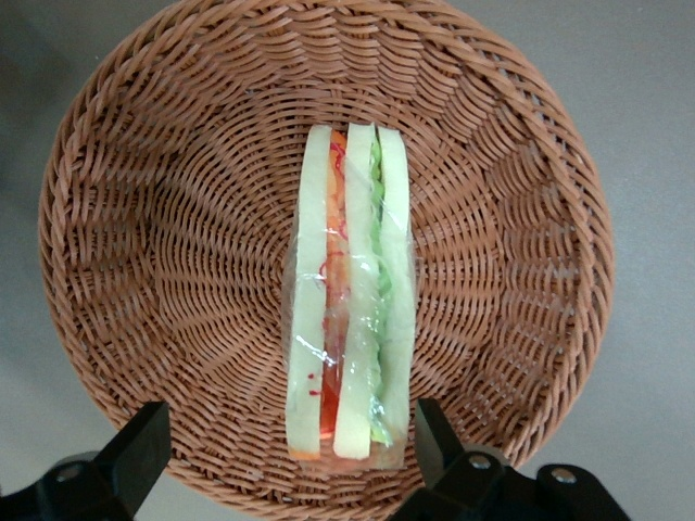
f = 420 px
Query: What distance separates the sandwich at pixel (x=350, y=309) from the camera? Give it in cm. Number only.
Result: 16.3
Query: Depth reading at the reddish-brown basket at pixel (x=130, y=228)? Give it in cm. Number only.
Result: 25.2
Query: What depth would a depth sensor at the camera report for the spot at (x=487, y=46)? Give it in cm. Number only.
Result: 17.3
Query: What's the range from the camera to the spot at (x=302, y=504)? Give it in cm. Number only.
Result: 25.5
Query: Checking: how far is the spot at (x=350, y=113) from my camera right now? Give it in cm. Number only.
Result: 22.7
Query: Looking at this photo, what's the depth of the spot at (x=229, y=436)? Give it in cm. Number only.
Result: 26.9
